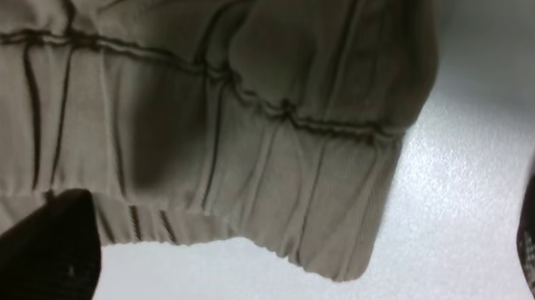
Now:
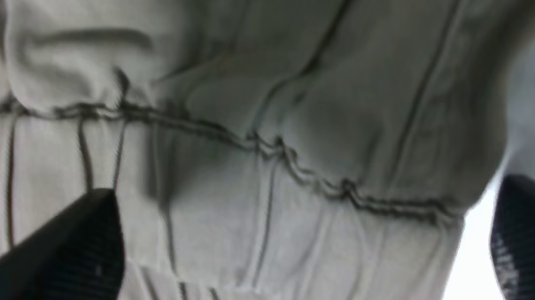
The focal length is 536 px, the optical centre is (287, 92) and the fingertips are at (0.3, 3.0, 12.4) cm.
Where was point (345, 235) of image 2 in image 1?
[286, 155]
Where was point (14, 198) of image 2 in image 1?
out of view
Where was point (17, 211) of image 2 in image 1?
out of view
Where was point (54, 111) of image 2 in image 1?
out of view
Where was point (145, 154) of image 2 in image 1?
[93, 81]
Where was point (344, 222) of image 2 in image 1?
[284, 142]
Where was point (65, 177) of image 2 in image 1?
[12, 104]
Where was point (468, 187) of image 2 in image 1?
[403, 108]
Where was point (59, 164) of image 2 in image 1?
[5, 90]
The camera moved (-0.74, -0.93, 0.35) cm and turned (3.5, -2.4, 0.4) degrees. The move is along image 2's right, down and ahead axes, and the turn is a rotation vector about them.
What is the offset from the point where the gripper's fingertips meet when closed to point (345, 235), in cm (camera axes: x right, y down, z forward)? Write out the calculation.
Same point in image 1: (286, 155)
Lens distortion: small
Without the rotation = (286, 155) rotated by (-3.5, 2.4, -0.4) degrees = (309, 188)
Parallax in y = 188 - 235 = -47 px
Pixels from centre = 188 - 92 = 96 px
Depth = (focal length * move down - pixels from centre * move ahead) / parallax = (536 * (-0.93) - 96 * 0.35) / (-47) = (-498.48 - 33.6) / (-47) = -532.08 / (-47) = 11.3 cm
Right of the camera = (x - centre x) * depth / focal length = (345 - 287) * 11.3 / 536 = 1.2 cm
Down from the camera = (y - centre y) * depth / focal length = (235 - 92) * 11.3 / 536 = 3.0 cm
Offset = (right, down, depth) - fingertips = (1.2, 3.0, 11.3) - (0.3, 3.0, 12.4) = (0.9, 0.0, -1.1) cm
Would closing now pinch that exact spot? yes
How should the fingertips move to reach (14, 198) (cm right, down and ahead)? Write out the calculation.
Same point in image 1: out of view, so can't triangulate
Depth by eye ≈ 13.6 cm
Right of the camera = (x - centre x) * depth / focal length = (14 - 287) * 13.6 / 536 = -6.9 cm
Down from the camera = (y - centre y) * depth / focal length = (198 - 92) * 13.6 / 536 = 2.7 cm
Offset = (right, down, depth) - fingertips = (-6.9, 2.7, 13.6) - (0.3, 3.0, 12.4) = (-7.2, -0.3, 1.2) cm
Would closing now pinch that exact spot? no
